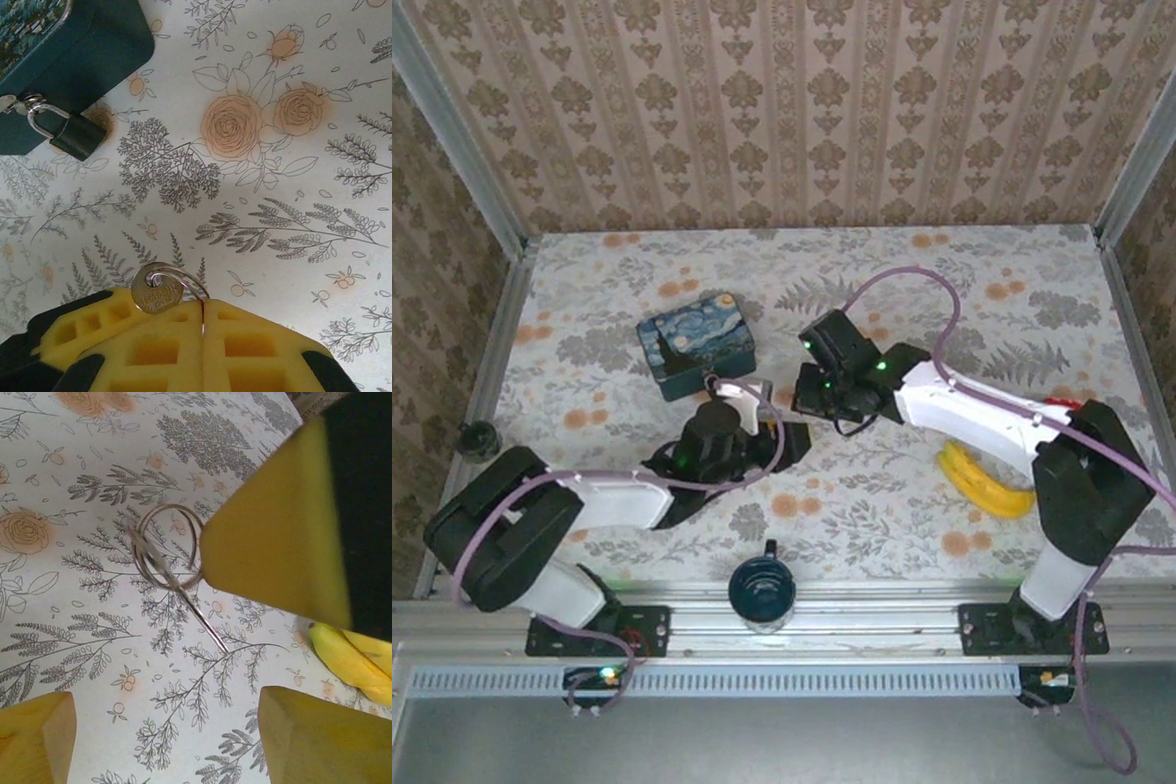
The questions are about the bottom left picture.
Tool tip moves 37 cm along its heading. Still short of the banana at (370, 663) afterwards?
A: Yes B: No
Answer: B: No
Is the banana at (370, 663) left or right of the gripper, and by how much?
A: 16.9 cm right B: 16.9 cm left
Answer: A: 16.9 cm right
